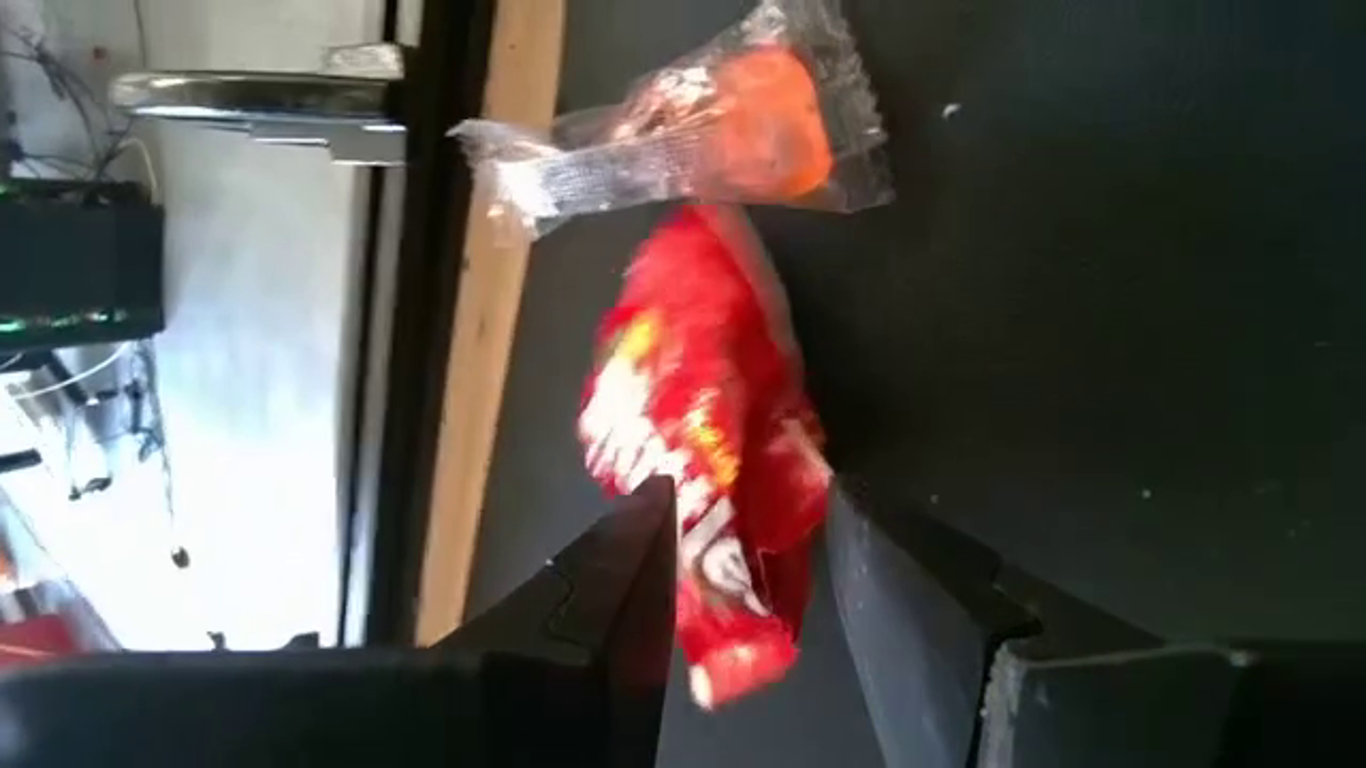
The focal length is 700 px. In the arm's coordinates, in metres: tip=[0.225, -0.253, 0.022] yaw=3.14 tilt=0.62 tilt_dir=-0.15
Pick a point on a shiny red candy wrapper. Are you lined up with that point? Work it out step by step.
Shiny red candy wrapper: pixel (716, 481)
Where the gripper would land if lowered straight down: (770, 496)
Error right in the image: about -0.006 m
Error up in the image: about 0.003 m
Image right, in the arm's axes = (cos(yaw), sin(yaw)) = (cos(3.14), sin(3.14)) = (-1.000, 0.002)
Image up, in the arm's axes = (-sin(yaw), cos(yaw)) = (-0.002, -1.000)
Move = error right * image right + error up * image up = -0.006 * (-1.000, 0.002) + 0.003 * (-0.002, -1.000) = (0.006, -0.003) m
Target = tip + move = (0.225, -0.253) + (0.006, -0.003) = (0.231, -0.256) m
Length of the move = sqrt(0.006^2 + (-0.003)^2) = 0.007 m
Lined up (within 0.02 m)? 0.007 < 0.02, so yes
